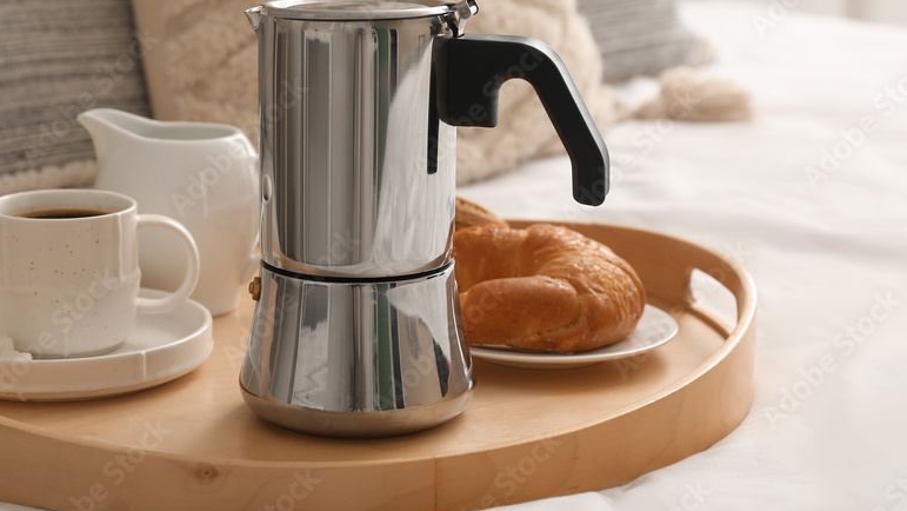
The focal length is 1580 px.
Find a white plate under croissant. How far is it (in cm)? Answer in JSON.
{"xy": [614, 352], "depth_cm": 72.2}
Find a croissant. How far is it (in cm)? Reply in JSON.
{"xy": [544, 287], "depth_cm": 72.2}
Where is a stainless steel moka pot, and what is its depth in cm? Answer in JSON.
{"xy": [378, 205], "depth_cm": 64.0}
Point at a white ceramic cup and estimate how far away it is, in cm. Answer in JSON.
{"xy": [71, 271], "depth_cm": 70.8}
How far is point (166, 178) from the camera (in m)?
0.806
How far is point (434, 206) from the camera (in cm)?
65.3
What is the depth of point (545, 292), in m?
0.720
